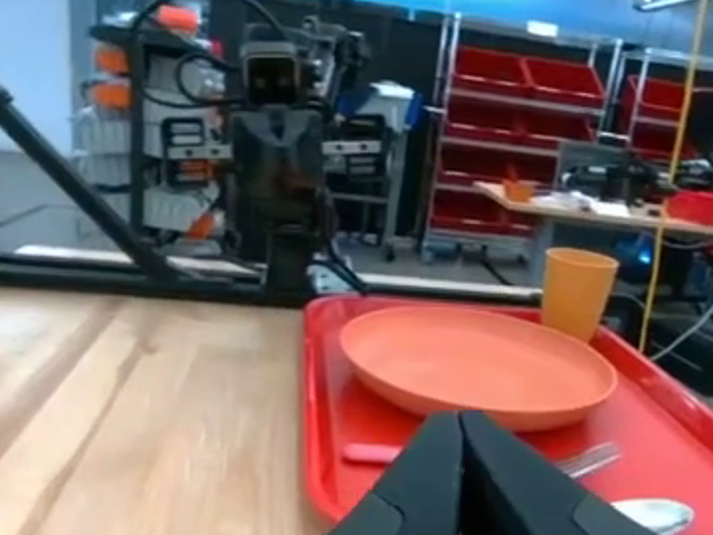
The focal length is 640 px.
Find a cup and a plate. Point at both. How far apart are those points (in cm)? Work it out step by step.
Cup: pixel (579, 276), depth ≈ 68.0 cm
Plate: pixel (442, 359), depth ≈ 62.1 cm
Gap in the image plane ≈ 17.3 cm
Depth gap = 68.0 − 62.1 = 5.9 cm
Distance = √(gap in the image plane² + depth gap²) = √(17.3² + 5.9²) = 18.3 cm
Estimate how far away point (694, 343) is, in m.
3.059
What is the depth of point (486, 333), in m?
0.665
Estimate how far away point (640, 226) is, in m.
2.563
